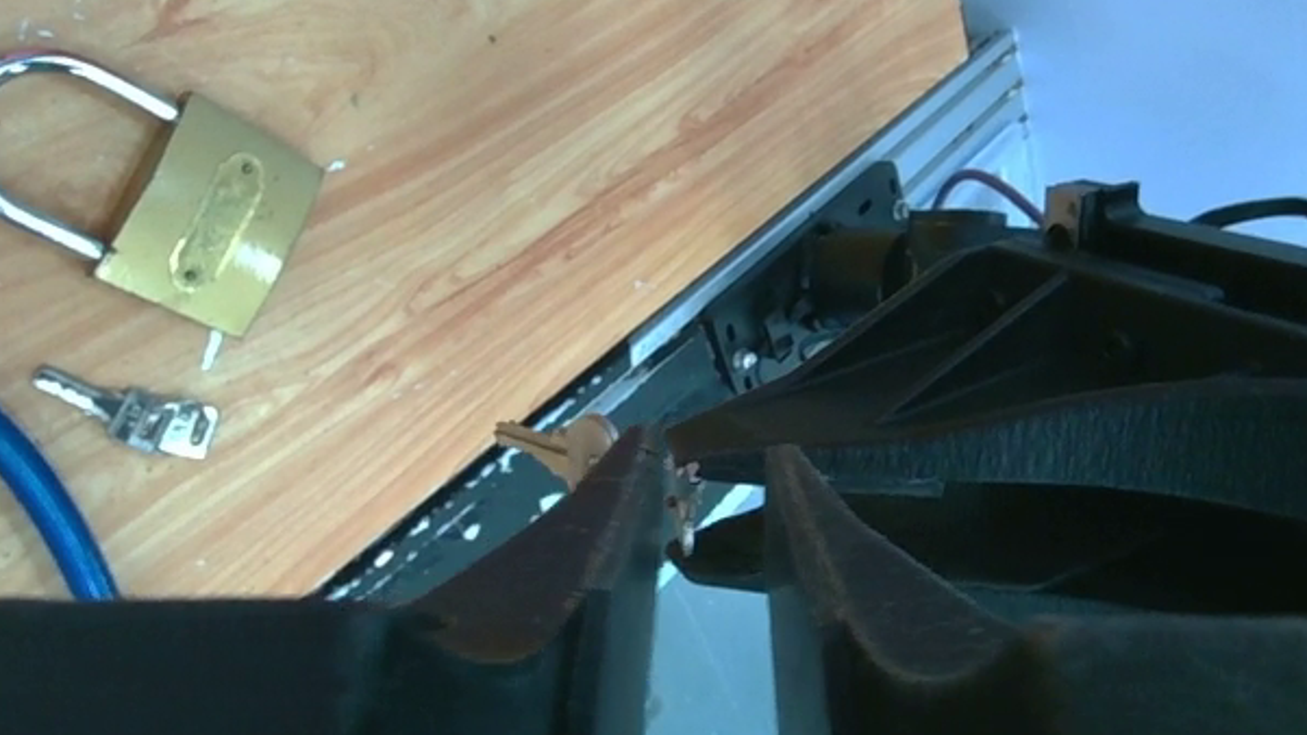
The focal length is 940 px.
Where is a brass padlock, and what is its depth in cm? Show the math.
Pixel: (194, 255)
Edges: (81, 255), (160, 97)
Apparent span = sqrt((160 - 81)^2 + (255 - 97)^2) = 177 px
Actual span ≈ 5.4 cm
Depth = focal length * actual span / apparent span = 940 * 5.4 / 177 = 28.7 cm
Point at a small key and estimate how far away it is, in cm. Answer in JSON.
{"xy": [157, 425], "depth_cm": 30.8}
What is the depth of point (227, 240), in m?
0.308
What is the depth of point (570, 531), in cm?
10.1
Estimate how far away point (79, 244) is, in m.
0.280
